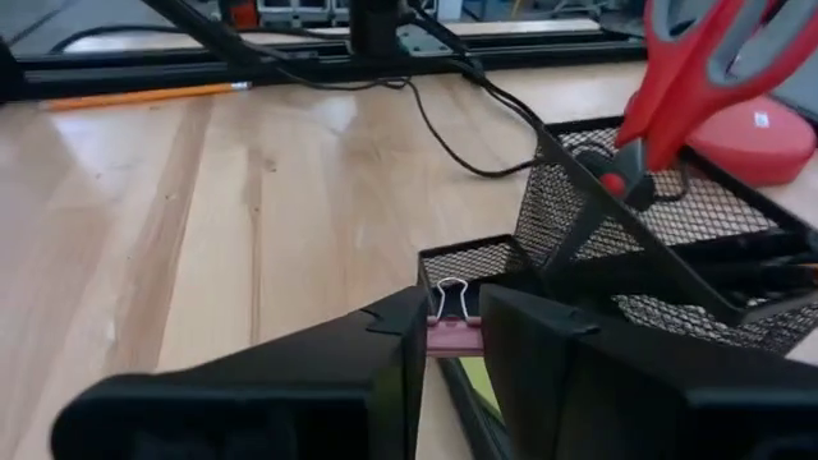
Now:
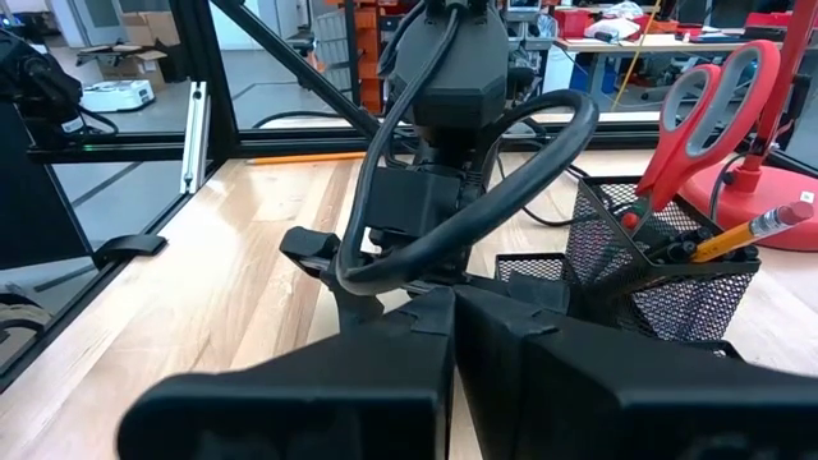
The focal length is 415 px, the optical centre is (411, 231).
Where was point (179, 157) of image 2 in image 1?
out of view
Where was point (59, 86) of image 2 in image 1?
out of view
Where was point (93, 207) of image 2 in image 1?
out of view
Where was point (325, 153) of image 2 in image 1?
[163, 89]
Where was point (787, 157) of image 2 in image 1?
hidden
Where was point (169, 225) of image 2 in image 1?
out of view
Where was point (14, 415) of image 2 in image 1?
out of view
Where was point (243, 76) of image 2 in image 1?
out of view
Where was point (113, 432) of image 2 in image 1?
out of view
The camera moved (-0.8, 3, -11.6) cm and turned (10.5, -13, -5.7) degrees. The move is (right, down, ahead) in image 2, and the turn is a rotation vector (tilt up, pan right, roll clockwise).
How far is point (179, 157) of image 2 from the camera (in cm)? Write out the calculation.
In image 1: out of view, so can't triangulate
Estimated depth ≈ 59.9 cm
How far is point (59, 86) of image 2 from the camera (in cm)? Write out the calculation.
In image 1: out of view, so can't triangulate
Estimated depth ≈ 56.2 cm
